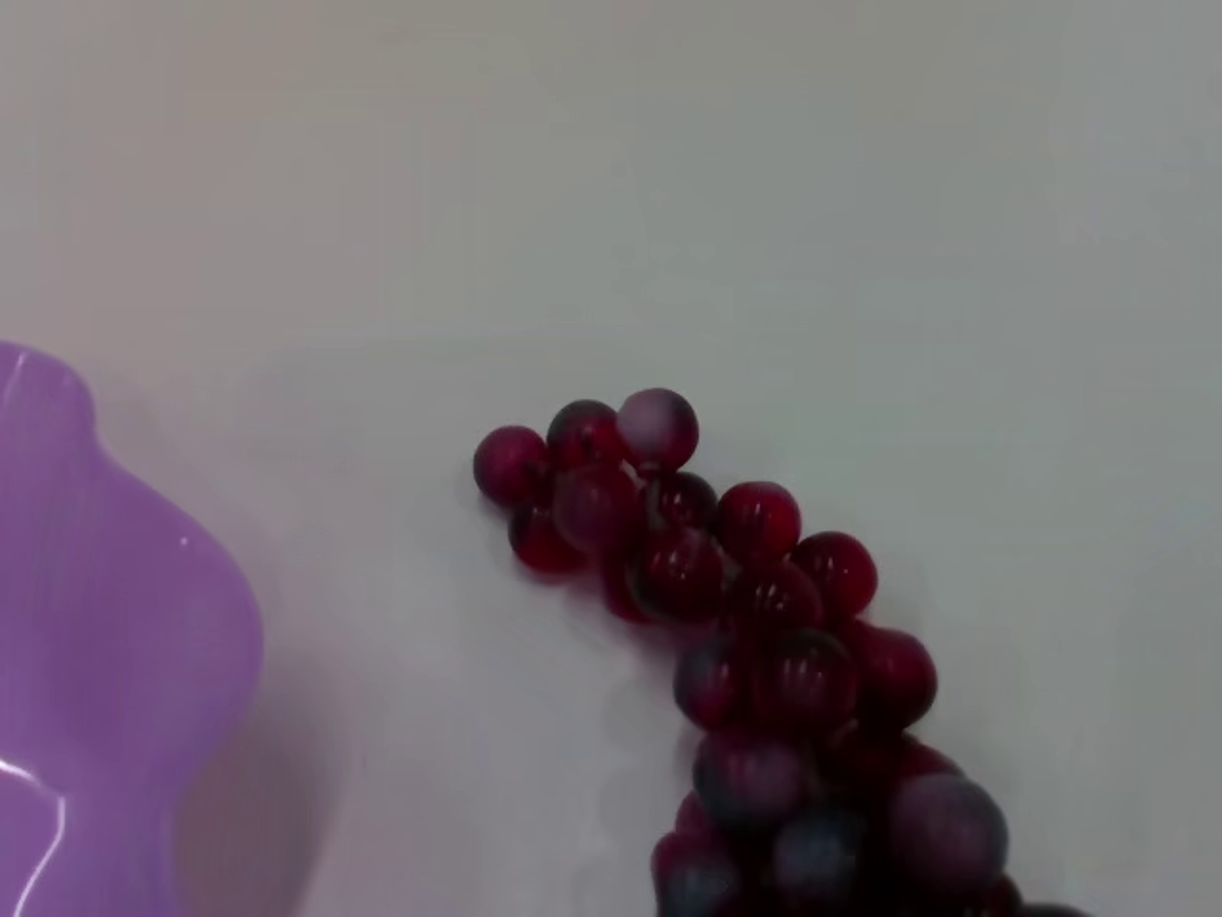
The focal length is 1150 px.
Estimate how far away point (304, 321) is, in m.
0.318
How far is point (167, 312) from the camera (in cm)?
31.8
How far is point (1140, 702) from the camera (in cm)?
27.6
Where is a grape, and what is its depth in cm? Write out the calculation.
Position in the image: (659, 430)
Endpoints: (646, 390), (672, 469)
Span in the image = sqrt((672 - 646)^2 + (469 - 390)^2) = 83 px
Physical span ≈ 2.0 cm
Depth = focal length * physical span / span in the image = 1150 * 2.0 / 83 = 27.7 cm
